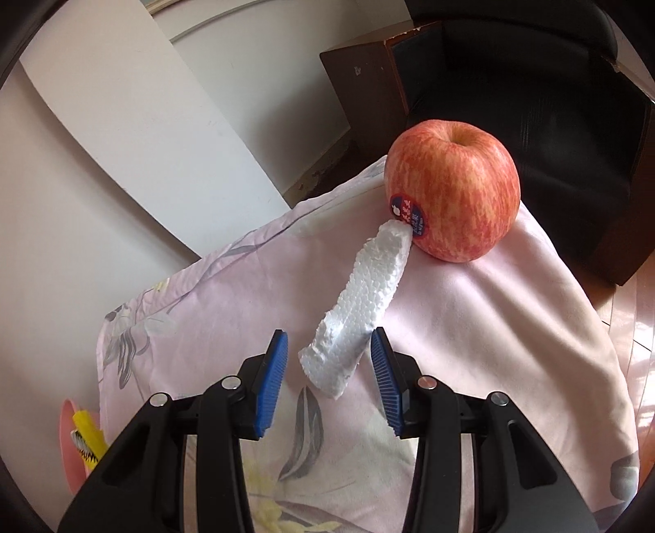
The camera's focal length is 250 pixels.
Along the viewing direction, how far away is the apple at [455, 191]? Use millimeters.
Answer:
99
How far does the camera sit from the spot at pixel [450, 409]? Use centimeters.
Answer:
6.2
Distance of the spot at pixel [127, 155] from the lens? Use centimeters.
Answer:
34.1
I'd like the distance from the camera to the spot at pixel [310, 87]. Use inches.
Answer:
33.0
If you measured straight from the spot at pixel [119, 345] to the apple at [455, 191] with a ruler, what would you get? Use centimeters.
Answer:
38.2
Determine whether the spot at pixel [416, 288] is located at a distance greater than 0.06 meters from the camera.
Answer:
Yes.
